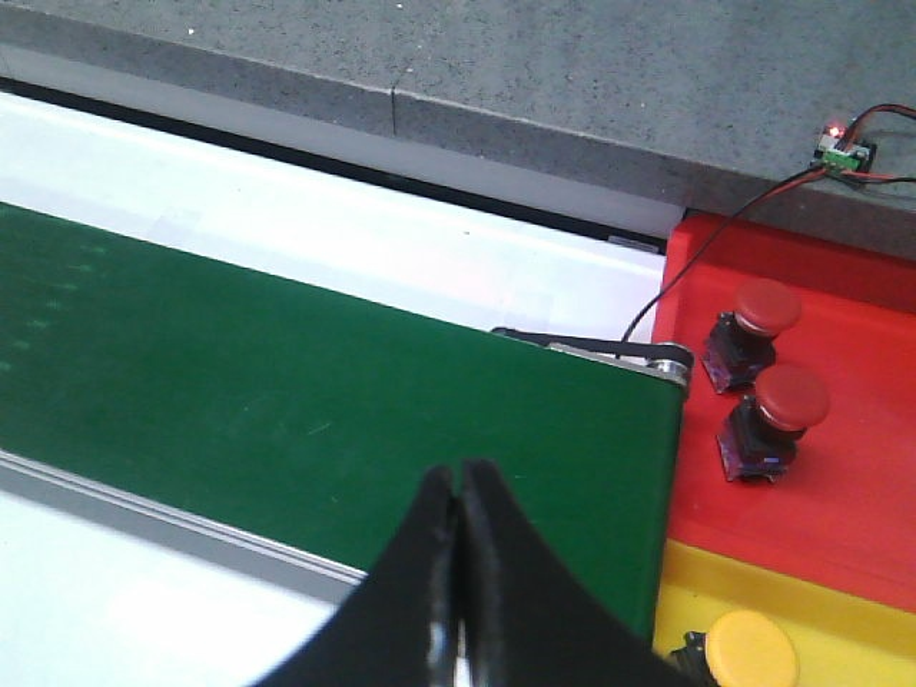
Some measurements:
If you stood behind the camera looking the way it points, which hand would be on the side of the red button @ [793, 400]: left or right?
Answer:
Right.
To push the yellow button @ [749, 651] away from the gripper, which side of it should your hand go on, left or right, as seen from the camera?
Answer:
Left.
